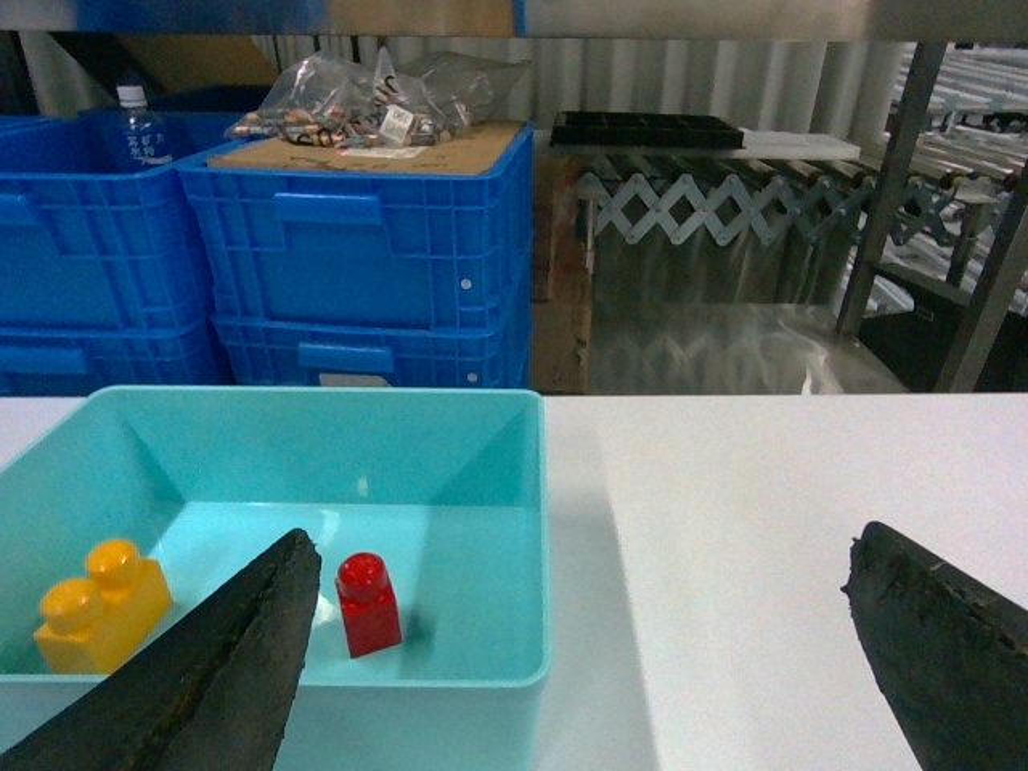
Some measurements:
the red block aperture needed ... 29 mm
